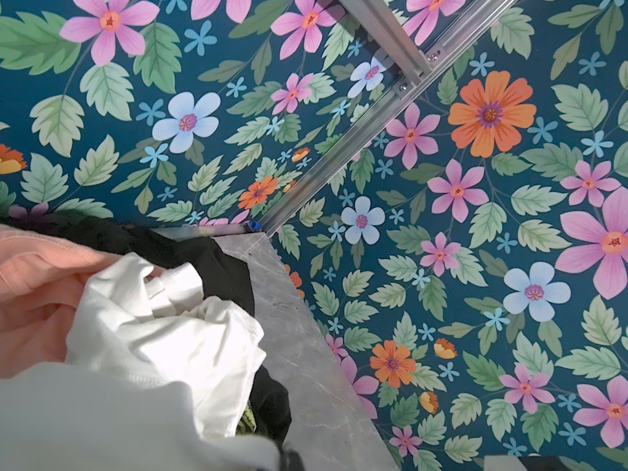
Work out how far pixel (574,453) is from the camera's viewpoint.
58.7 cm

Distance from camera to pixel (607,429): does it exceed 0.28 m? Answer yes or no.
yes

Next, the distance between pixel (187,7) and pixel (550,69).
51.8 cm

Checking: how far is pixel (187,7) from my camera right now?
32.7 cm

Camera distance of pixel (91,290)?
25.2 cm

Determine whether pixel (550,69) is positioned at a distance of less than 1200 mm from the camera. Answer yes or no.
yes

